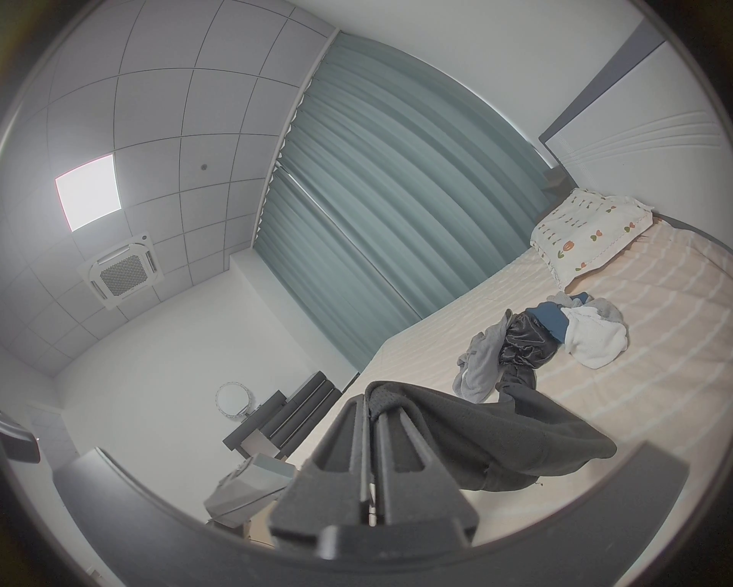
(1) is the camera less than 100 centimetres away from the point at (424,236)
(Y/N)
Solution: N
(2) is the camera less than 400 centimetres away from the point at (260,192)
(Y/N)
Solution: Y
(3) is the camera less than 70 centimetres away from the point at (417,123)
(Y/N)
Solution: N
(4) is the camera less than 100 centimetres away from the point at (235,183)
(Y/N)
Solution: N
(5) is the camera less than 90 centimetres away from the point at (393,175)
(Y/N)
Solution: N
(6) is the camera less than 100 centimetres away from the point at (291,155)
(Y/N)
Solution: N
